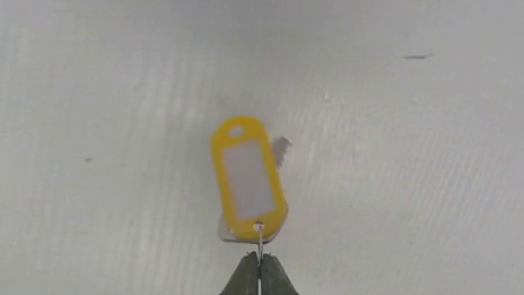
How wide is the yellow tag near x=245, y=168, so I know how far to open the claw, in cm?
Approximately 2.1 centimetres.

